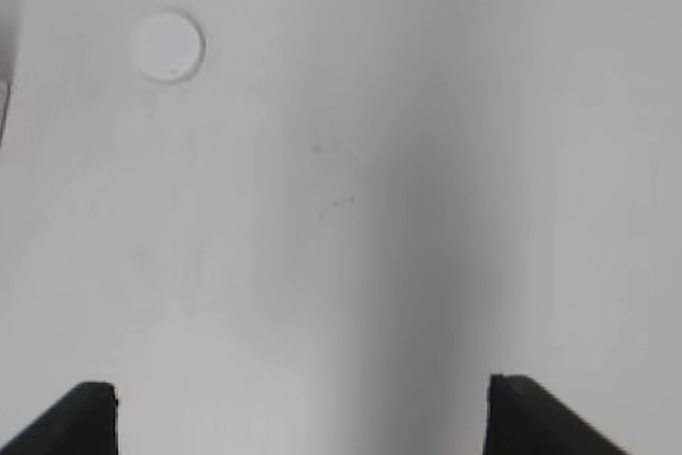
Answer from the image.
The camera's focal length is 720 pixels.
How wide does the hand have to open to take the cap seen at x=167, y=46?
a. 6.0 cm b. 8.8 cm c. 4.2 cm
c
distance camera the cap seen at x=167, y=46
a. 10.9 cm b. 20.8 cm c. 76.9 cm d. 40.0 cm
d
